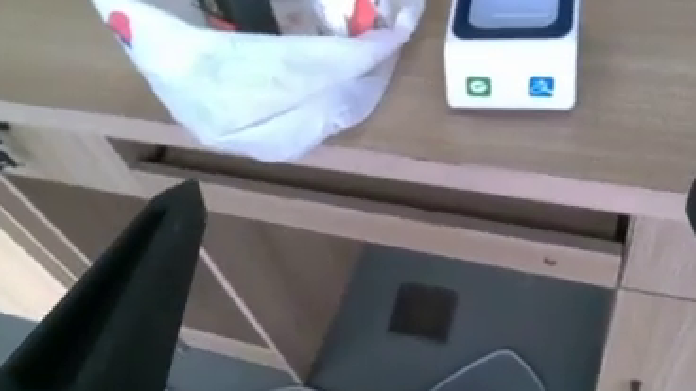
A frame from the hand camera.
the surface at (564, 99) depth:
43.9 cm.
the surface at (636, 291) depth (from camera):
50.9 cm.
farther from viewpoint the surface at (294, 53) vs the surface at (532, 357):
The surface at (532, 357).
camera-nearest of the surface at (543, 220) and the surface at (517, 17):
The surface at (517, 17).
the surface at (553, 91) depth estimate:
43.7 cm.
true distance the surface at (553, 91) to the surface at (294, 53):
18.9 cm.
